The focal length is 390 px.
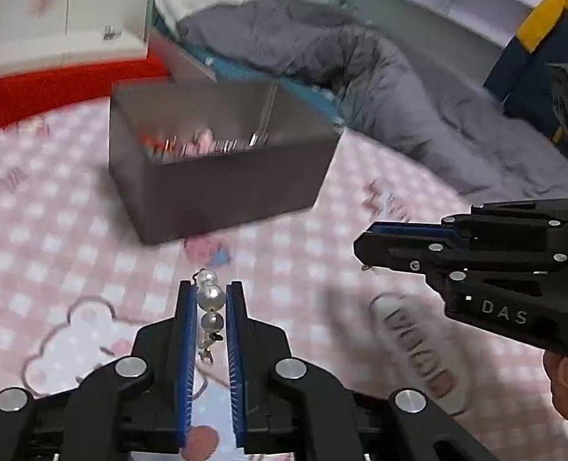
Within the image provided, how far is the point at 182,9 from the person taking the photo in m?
1.381

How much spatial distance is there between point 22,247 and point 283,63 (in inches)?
47.04

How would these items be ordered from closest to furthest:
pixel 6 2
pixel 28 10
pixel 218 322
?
1. pixel 218 322
2. pixel 6 2
3. pixel 28 10

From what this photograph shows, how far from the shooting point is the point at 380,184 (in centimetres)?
36.4

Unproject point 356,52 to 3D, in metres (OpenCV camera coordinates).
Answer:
(0.250, -0.553, 1.128)

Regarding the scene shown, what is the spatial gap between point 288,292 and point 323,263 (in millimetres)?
39

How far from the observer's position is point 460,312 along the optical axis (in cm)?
14.3

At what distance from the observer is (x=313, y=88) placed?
1268 mm

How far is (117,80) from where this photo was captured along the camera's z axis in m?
1.275

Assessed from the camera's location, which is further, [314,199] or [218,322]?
[314,199]

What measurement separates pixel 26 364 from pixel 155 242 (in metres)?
0.110

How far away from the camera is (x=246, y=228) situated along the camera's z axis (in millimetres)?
269

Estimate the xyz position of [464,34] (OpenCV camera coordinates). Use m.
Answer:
(0.921, -0.903, 1.560)

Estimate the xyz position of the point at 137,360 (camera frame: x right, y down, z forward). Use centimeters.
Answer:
(-3.1, 3.0, 7.9)

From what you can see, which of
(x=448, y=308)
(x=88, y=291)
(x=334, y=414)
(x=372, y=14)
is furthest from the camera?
(x=372, y=14)

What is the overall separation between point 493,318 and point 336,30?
1242 millimetres

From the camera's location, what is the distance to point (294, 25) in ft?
4.601

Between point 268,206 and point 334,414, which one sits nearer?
point 334,414

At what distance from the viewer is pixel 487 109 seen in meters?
1.174

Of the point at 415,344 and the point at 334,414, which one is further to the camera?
the point at 415,344

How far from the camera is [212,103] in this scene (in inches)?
11.49

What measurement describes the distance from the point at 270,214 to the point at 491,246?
153mm

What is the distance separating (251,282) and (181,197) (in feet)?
0.220
